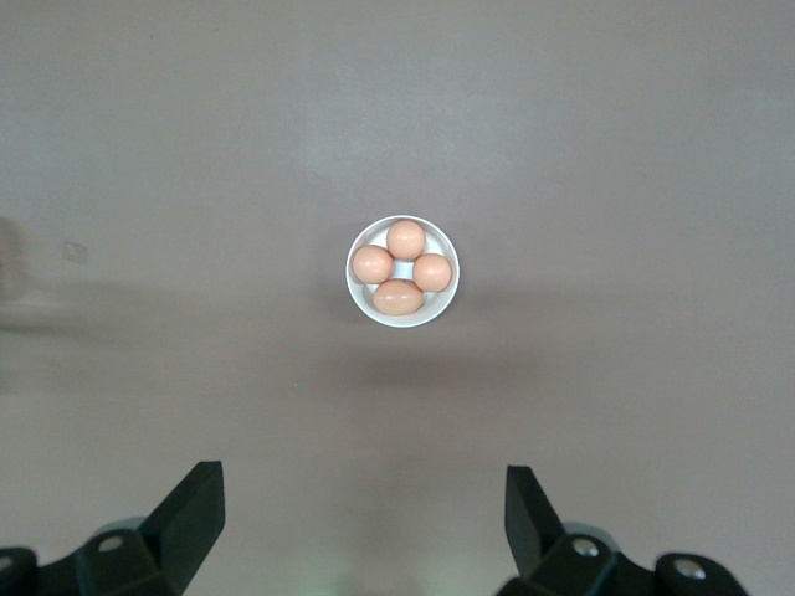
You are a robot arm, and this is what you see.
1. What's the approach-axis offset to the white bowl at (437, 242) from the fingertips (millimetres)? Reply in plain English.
For the fingertips to be even with the white bowl at (437, 242), the arm must advance 371 millimetres.
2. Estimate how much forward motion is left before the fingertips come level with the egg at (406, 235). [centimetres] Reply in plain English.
Looking down the gripper's axis, the fingertips are behind the egg at (406, 235) by 34.4 centimetres.
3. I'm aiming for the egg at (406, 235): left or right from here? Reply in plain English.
Relative to the gripper, the egg at (406, 235) is on the right.
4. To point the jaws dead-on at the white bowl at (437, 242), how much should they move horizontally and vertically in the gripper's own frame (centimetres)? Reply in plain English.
To center the white bowl at (437, 242) on the tool axis, the gripper moves 5.5 centimetres right and 8.0 centimetres up.
